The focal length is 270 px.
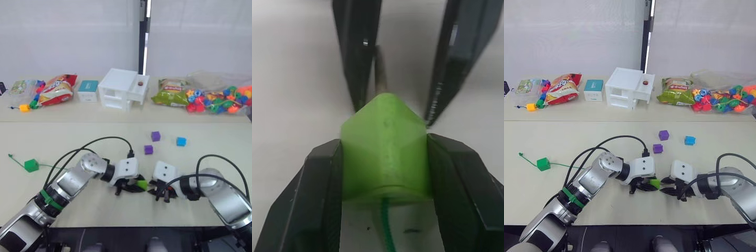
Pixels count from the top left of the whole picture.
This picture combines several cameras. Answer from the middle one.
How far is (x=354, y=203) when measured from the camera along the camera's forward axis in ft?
0.280

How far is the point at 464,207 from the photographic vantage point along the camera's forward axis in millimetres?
65

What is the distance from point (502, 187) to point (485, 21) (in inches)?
2.01

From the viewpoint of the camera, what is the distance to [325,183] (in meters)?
0.066

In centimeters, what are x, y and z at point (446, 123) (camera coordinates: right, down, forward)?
(2.6, -0.1, 10.5)

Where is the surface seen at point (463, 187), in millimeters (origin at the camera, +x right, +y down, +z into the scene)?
(20, 15, 66)

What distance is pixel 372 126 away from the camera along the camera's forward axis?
3.28 inches

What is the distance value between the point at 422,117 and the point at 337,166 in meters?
0.043

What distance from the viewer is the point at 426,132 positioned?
9.6cm

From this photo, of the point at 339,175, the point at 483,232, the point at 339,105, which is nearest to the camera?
the point at 483,232

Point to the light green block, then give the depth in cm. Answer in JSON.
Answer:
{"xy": [385, 150], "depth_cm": 7.7}

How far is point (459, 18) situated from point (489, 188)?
0.176ft

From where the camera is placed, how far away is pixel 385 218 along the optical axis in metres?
0.087

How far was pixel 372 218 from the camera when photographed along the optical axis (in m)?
0.090

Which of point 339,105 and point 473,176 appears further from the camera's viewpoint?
point 339,105

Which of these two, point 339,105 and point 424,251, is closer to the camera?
point 424,251

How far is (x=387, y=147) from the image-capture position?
78 mm

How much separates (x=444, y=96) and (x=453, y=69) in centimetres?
1.1
